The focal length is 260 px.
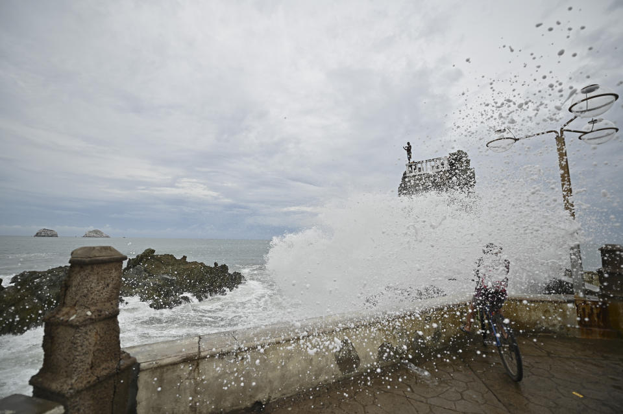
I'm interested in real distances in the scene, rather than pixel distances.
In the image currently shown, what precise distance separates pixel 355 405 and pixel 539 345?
3792 mm

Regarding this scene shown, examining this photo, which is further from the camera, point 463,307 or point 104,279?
point 463,307

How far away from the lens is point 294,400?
286cm

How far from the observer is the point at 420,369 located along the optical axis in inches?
140

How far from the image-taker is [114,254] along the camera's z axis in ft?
6.89

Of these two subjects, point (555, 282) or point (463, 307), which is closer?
point (463, 307)

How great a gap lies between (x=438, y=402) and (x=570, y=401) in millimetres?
1432

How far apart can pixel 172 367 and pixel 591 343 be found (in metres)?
6.58

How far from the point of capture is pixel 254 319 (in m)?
9.93

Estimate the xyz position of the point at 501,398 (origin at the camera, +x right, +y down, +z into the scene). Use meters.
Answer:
(2.15, 2.17, 2.95)

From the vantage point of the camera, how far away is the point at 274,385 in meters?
2.81

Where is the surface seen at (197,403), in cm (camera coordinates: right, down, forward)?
(-107, 185, 244)

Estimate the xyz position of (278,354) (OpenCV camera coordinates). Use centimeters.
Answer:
(-36, 161, 284)

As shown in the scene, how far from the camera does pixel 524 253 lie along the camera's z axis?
8.69m

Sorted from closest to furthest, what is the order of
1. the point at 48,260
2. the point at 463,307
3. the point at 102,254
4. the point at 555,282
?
the point at 102,254, the point at 463,307, the point at 555,282, the point at 48,260

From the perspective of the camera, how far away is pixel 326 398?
2902 millimetres

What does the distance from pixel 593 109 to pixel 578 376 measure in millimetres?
4124

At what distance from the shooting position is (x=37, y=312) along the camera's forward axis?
990 centimetres

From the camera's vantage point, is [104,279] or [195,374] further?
[195,374]

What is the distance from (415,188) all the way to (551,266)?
9.96 meters

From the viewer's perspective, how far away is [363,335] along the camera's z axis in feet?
11.1

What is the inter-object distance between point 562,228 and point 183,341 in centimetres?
823

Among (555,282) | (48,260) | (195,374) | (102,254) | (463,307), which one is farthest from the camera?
(48,260)
